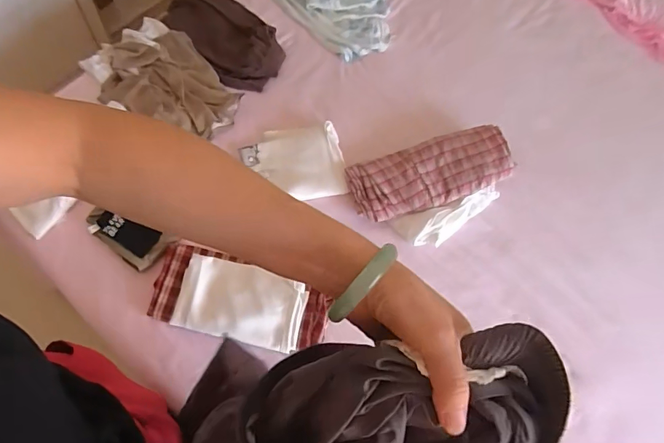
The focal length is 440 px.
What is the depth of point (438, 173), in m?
0.962
